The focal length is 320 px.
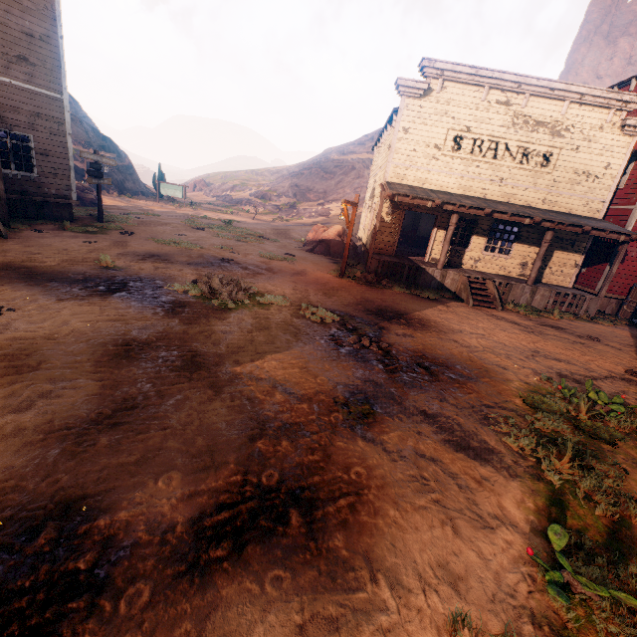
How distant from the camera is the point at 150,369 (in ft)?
15.9

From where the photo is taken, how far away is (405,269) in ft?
46.0

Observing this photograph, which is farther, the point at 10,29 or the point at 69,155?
the point at 69,155

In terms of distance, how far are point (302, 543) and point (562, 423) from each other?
4889 millimetres

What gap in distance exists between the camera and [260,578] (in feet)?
8.07

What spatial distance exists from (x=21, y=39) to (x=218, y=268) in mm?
11018

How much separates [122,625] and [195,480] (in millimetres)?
1170

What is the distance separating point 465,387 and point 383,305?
499 centimetres

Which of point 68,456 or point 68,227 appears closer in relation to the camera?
point 68,456

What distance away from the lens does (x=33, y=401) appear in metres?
3.82

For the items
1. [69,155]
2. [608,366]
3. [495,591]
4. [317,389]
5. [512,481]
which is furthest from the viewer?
[69,155]

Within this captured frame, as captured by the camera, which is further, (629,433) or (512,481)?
(629,433)

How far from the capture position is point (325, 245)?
1903 cm

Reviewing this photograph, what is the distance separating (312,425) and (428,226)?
2157cm

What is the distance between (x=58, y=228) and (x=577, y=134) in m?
22.2

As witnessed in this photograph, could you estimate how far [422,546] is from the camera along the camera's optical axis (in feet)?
9.58

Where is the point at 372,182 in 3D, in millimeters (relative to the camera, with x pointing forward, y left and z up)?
(20484, -3489, 8738)

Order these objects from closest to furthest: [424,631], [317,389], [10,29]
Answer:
[424,631]
[317,389]
[10,29]

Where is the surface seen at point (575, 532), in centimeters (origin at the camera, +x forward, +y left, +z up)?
(333, -269, -224)

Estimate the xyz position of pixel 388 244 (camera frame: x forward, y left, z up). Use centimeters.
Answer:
(1554, -342, 362)

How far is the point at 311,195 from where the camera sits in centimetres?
5044

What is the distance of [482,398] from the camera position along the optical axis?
574cm

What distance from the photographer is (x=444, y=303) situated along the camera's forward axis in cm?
1245
